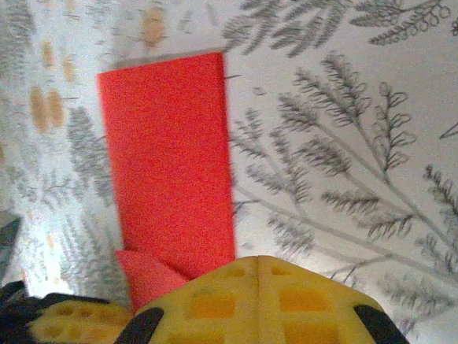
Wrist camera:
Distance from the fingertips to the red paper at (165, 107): 84mm.
